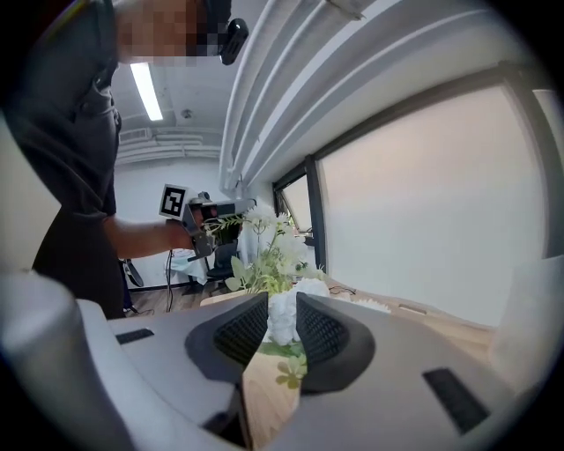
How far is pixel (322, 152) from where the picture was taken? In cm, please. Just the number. 110
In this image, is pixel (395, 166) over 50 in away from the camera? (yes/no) No.
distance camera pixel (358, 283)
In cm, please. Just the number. 101
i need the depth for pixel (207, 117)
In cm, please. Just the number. 169
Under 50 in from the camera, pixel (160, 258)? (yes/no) No.
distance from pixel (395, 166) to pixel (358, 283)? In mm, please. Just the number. 933
